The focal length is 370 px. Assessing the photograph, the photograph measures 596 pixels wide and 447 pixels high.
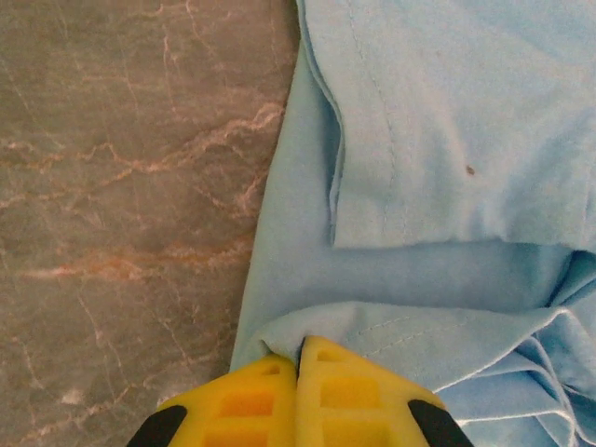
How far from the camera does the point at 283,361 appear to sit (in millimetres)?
81

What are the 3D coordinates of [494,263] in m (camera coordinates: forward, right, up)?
(0.139, 0.077, -0.015)

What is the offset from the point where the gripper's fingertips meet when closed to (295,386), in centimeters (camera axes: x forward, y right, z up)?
(-2.4, -0.1, 0.4)

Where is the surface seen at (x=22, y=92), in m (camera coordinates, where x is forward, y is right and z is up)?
(0.101, -0.076, 0.037)

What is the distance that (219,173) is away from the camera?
115mm

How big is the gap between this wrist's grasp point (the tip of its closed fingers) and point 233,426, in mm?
37

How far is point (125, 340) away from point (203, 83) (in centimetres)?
8.5

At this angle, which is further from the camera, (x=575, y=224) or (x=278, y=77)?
(x=575, y=224)

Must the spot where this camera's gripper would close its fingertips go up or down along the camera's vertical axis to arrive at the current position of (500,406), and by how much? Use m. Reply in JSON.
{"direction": "down", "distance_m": 0.030}

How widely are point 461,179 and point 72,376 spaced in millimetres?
145

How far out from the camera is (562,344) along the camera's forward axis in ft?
0.441

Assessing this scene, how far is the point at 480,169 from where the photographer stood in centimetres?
12.7

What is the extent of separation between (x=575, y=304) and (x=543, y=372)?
29 millimetres

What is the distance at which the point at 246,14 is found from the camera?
10.8 cm

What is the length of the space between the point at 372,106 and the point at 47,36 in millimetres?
95

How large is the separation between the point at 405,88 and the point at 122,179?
3.66 inches

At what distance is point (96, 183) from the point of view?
10.9 cm

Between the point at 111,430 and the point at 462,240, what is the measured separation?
0.139 metres

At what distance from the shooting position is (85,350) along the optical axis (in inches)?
4.61

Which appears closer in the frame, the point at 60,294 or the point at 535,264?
the point at 60,294

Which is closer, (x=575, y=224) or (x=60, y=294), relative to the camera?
(x=60, y=294)

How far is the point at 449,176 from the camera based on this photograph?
12.4 cm

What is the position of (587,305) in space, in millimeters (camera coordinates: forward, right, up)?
(135, 109, -30)

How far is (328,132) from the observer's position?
0.118 m

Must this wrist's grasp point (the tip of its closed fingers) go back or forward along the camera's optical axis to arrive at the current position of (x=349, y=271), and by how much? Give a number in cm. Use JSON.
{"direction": "forward", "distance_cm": 3.3}
